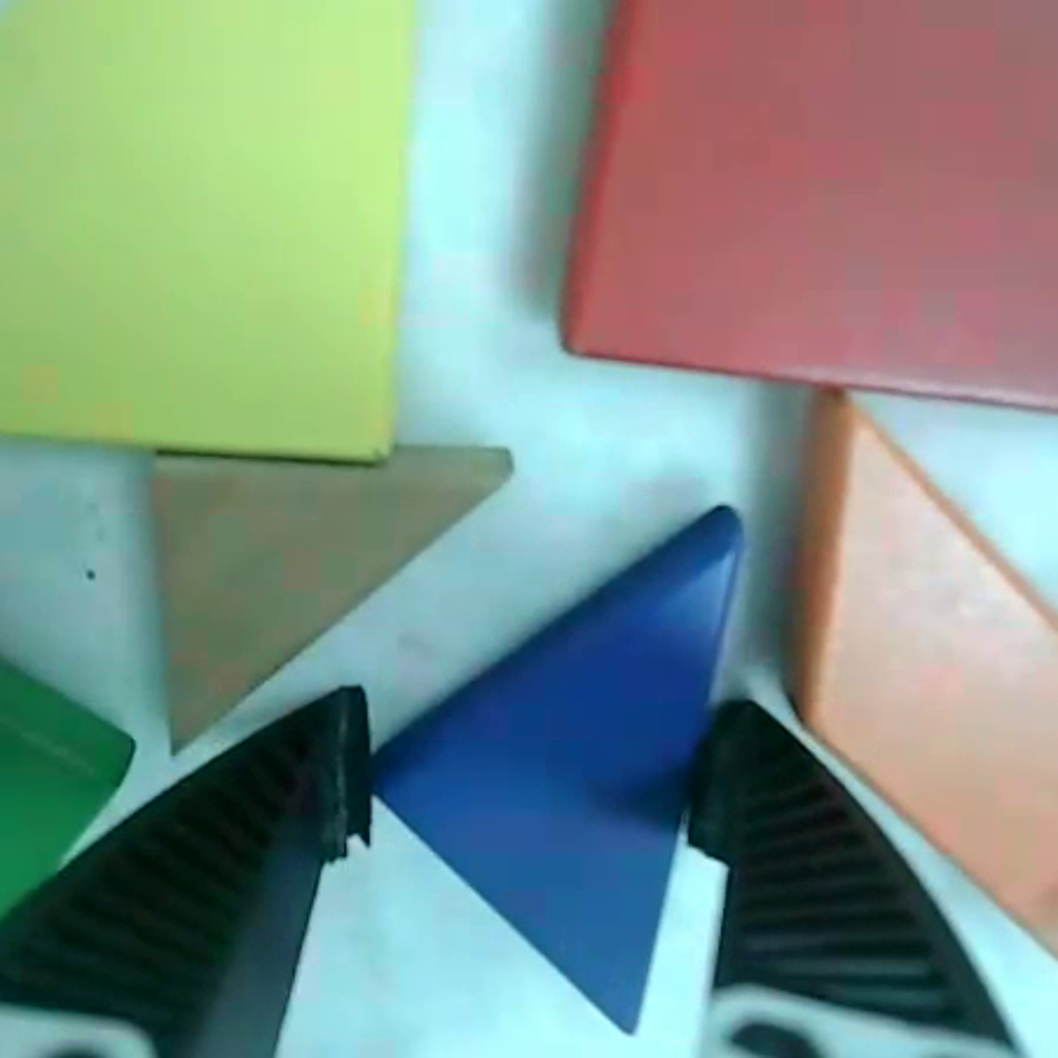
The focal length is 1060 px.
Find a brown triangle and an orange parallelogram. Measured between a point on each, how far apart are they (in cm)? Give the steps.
Brown triangle: at (282, 565), depth ≈ 10.5 cm
Orange parallelogram: at (958, 670), depth ≈ 10.4 cm
Gap across the image ≈ 6.7 cm
Depth gap = 10.5 - 10.4 = 0.1 cm
Distance = √(gap across the image² + depth gap²) = √(6.7² + 0.1²) = 6.7 cm
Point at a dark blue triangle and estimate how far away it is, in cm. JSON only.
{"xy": [572, 766], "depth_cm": 11.6}
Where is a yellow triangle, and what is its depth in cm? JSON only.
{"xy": [141, 225], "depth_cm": 9.1}
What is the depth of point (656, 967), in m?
0.134
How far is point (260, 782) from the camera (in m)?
0.105
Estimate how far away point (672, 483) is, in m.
0.104
